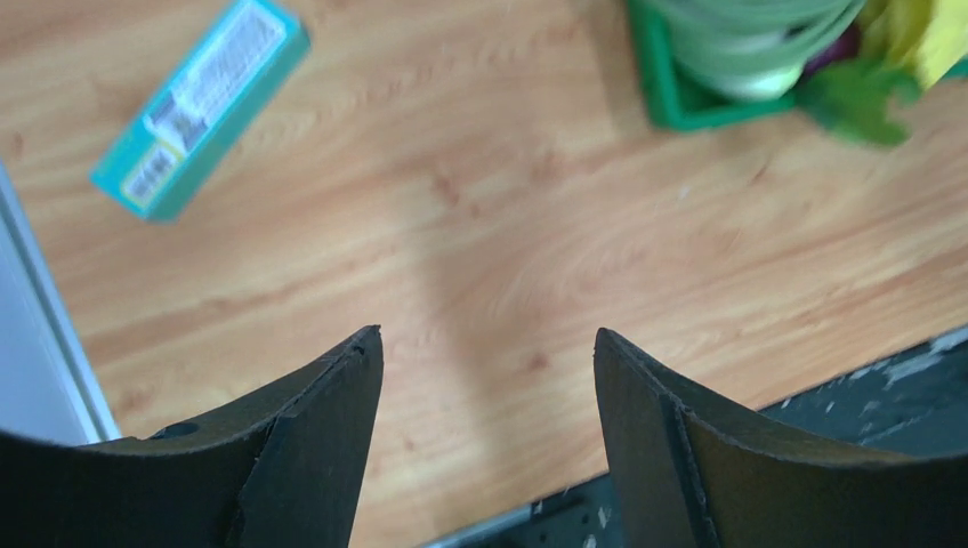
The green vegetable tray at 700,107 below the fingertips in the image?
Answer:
No.
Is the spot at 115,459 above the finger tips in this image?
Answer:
No.
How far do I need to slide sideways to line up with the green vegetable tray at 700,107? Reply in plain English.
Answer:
17.5 centimeters right or so.
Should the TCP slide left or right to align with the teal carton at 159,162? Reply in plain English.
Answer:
Left, as far as I can tell.
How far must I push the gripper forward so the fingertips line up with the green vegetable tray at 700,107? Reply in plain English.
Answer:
The green vegetable tray at 700,107 is 29.2 centimeters ahead.
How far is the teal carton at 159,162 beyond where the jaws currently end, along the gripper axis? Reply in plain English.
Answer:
21.0 centimeters more.
